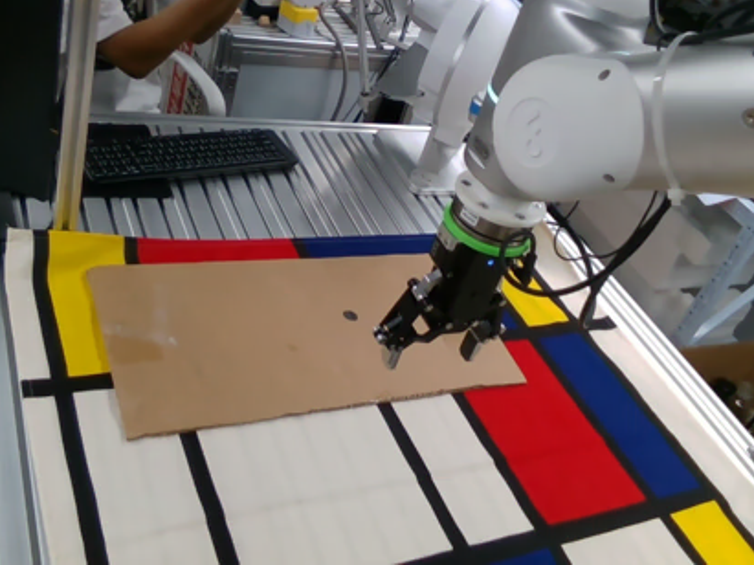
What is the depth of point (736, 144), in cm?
44.8
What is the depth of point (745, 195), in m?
0.476
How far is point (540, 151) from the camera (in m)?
0.546
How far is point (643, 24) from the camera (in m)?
0.610
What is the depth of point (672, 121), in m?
0.474
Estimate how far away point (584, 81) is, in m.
0.518
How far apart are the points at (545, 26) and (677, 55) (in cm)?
18.5
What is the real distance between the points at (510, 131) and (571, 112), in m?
0.051
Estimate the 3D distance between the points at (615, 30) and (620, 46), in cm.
1.9
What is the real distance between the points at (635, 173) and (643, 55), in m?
0.072
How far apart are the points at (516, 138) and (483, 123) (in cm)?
17.5
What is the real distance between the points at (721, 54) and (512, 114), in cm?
14.1
